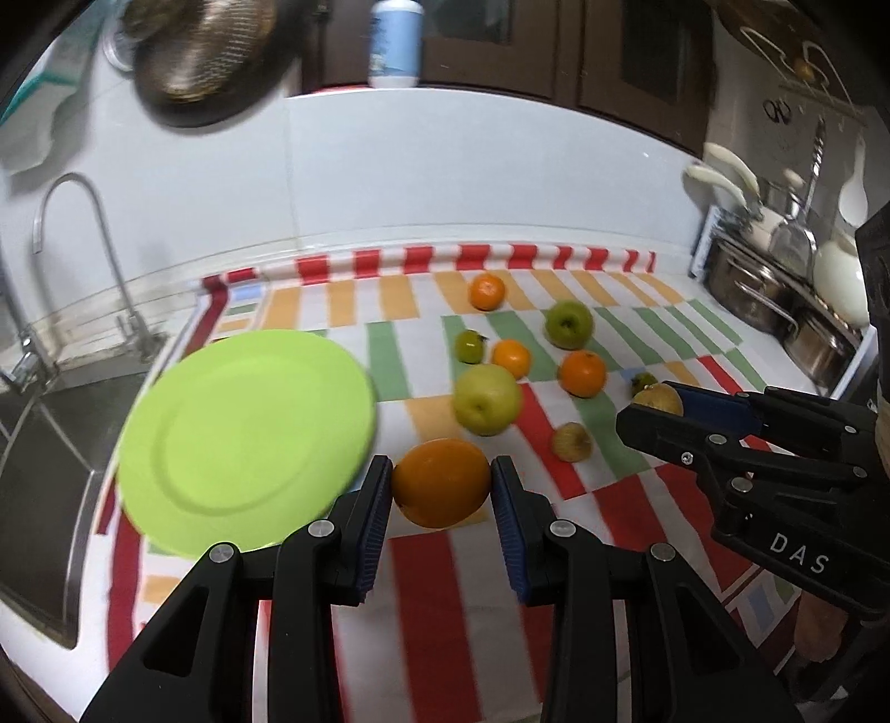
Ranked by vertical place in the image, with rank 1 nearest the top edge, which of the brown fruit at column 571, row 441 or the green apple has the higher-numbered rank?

The brown fruit.

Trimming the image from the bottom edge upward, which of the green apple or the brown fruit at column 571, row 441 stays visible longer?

The green apple.

